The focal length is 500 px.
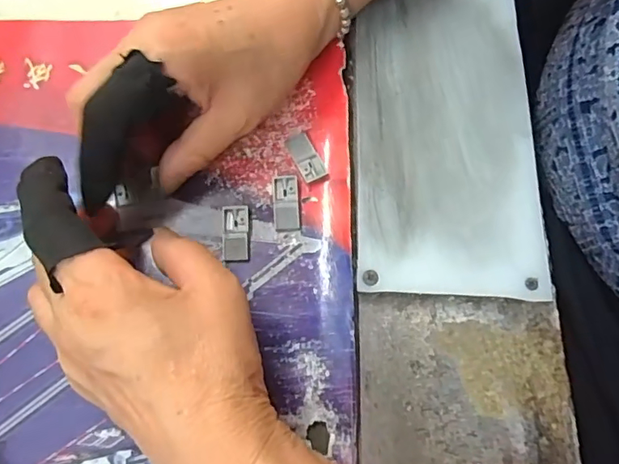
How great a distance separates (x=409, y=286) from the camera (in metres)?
0.250

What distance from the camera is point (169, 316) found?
0.621 feet

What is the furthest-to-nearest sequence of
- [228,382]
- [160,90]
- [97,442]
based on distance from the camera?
[97,442], [160,90], [228,382]

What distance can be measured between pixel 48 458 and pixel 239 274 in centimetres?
12.1

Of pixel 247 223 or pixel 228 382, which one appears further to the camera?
pixel 247 223

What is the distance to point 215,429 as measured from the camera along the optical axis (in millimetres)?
177

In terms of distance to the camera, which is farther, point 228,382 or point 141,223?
point 141,223

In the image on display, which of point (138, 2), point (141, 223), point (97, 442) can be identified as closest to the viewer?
point (97, 442)

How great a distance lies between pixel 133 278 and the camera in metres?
0.191

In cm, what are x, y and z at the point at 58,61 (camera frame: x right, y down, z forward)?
(-14.9, -10.1, 28.5)

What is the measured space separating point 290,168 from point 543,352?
0.156m

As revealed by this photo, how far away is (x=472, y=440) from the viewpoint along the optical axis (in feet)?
0.797

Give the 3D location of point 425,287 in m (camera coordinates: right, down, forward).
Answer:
(0.056, 0.026, 0.250)

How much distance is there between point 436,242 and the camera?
25.7 cm

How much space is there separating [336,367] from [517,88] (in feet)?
0.590

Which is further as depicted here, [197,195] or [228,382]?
[197,195]

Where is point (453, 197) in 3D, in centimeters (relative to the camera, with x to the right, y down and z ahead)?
(7.5, -1.8, 26.5)

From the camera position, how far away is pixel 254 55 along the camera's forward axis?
22.6 cm

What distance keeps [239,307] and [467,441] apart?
0.127 meters

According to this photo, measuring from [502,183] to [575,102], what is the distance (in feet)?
0.381

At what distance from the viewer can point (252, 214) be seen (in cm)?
26.5

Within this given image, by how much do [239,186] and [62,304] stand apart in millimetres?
108

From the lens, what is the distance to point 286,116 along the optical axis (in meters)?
0.280
